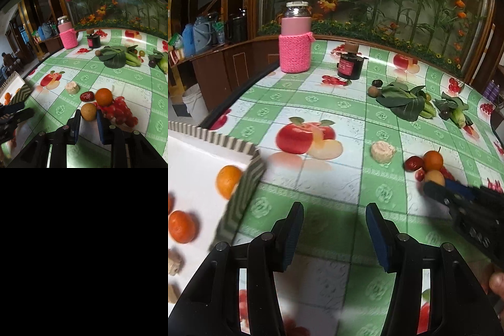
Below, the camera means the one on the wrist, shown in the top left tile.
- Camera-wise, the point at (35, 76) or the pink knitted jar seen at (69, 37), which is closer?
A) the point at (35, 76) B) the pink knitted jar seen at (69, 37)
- A
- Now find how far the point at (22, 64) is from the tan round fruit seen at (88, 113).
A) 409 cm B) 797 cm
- A
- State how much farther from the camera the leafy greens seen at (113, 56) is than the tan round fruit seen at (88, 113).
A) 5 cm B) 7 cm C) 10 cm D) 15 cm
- C
